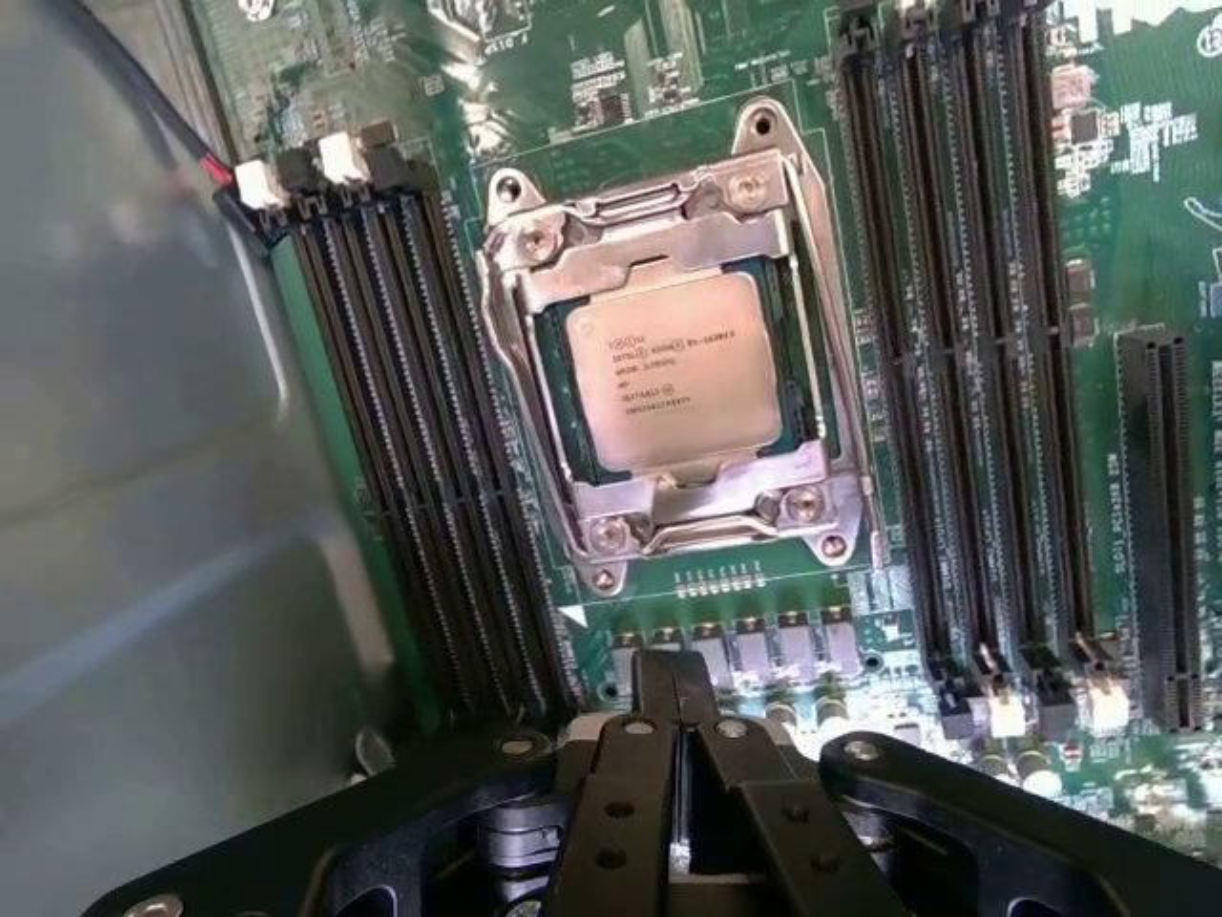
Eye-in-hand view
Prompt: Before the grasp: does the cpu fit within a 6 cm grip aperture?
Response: yep

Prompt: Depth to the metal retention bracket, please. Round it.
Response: 16 cm

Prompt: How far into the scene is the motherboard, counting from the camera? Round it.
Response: 16 cm

